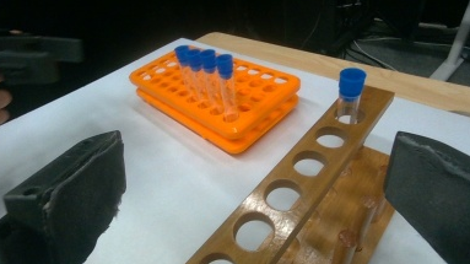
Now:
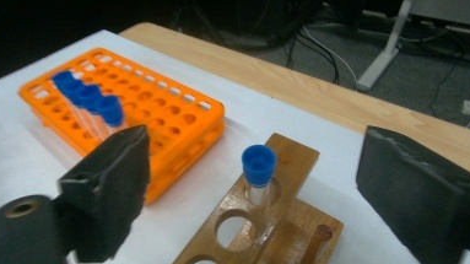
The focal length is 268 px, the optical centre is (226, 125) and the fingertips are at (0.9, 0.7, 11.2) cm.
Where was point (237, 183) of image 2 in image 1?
[327, 112]
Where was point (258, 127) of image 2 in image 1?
[327, 102]
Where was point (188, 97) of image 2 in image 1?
[266, 75]
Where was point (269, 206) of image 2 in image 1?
[355, 124]
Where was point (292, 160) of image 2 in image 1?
[371, 98]
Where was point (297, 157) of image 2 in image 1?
[375, 96]
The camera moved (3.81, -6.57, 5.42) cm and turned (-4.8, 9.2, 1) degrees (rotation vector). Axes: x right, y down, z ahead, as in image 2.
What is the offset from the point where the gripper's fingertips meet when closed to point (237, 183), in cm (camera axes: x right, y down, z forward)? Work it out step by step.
In image 1: (327, 112)
Lens distortion: small
Corrected for the turn = (327, 112) rotated by (4.8, -9.2, -1) degrees = (280, 89)
Shift in y = 89 - 183 = -94 px
Pixels from centre = 89 - 125 = -36 px
Depth = (focal length · move down - pixels from centre · move ahead) / shift = (268 · (-6.57) - (-36) · 5.42) / (-94) = (-1760.76 - (-195.12)) / (-94) = -1565.64 / (-94) = 16.7 cm
Right of the camera = (x - centre x) · depth / focal length = (237 - 226) · 16.7 / 268 = 0.7 cm
Down from the camera = (y - centre y) · depth / focal length = (183 - 125) · 16.7 / 268 = 3.6 cm
Offset = (right, down, depth) - fingertips = (0.7, 3.6, 16.7) - (0.9, 0.7, 11.2) = (-0.2, 2.9, 5.5) cm
Would the fingertips close on that exact spot? no
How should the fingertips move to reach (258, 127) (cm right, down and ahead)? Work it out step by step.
In image 1: (327, 102)
Lens distortion: small
Corrected for the turn = (327, 102) rotated by (4.8, -9.2, -1) degrees = (280, 79)
Shift in y = 79 - 127 = -48 px
Pixels from centre = 79 - 125 = -46 px
Depth = (focal length · move down - pixels from centre · move ahead) / shift = (268 · (-6.57) - (-46) · 5.42) / (-48) = (-1760.76 - (-249.32)) / (-48) = -1511.44 / (-48) = 31.5 cm
Right of the camera = (x - centre x) · depth / focal length = (258 - 226) · 31.5 / 268 = 3.8 cm
Down from the camera = (y - centre y) · depth / focal length = (127 - 125) · 31.5 / 268 = 0.2 cm
Offset = (right, down, depth) - fingertips = (3.8, 0.2, 31.5) - (0.9, 0.7, 11.2) = (2.9, -0.5, 20.3) cm
Would the fingertips close on that exact spot? no
